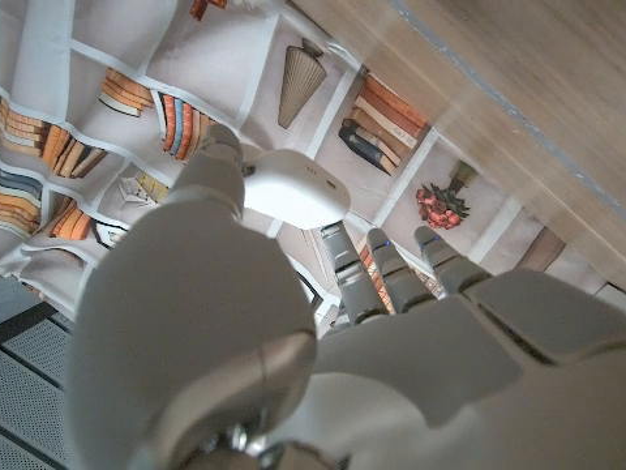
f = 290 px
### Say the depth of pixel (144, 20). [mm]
547 mm

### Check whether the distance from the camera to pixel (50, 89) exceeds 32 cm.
yes

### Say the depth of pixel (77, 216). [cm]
66.5 cm

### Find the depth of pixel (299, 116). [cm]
52.9 cm

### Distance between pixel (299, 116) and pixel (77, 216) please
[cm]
53.1 cm

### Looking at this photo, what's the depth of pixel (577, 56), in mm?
136 mm

